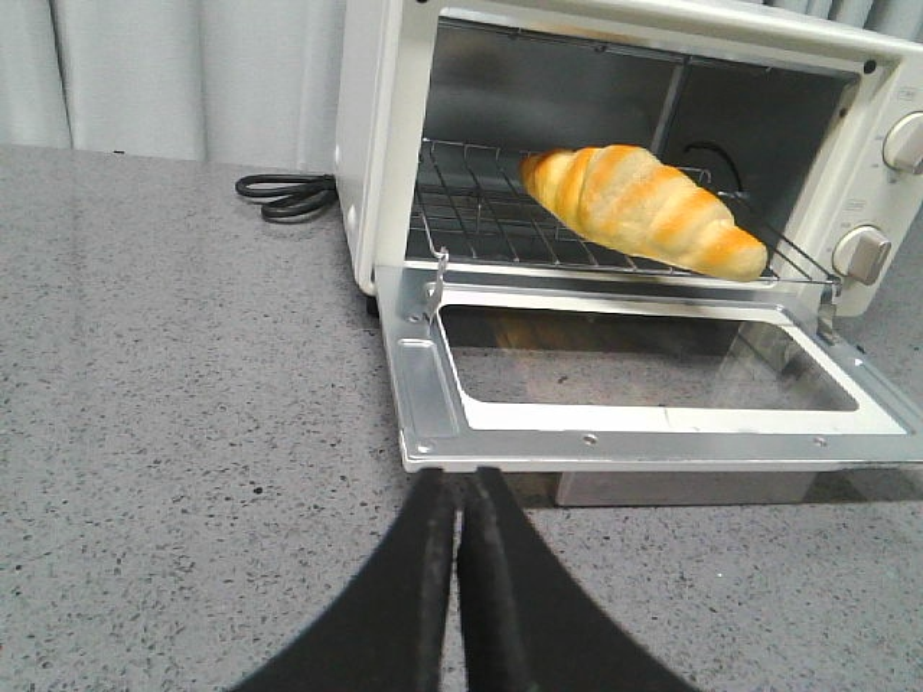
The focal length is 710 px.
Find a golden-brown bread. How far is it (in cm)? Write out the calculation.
Position in the image: (629, 202)
Edges: (523, 161), (764, 247)
Size in pixels = sqrt((764 - 523)**2 + (247 - 161)**2) = 256 px
Actual size ~ 15.1 cm
Depth = focal length * actual size / size in pixels = 710 * 15.1 / 256 = 41.9 cm
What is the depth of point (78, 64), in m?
0.573
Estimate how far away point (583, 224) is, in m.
0.398
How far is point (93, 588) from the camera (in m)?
0.249
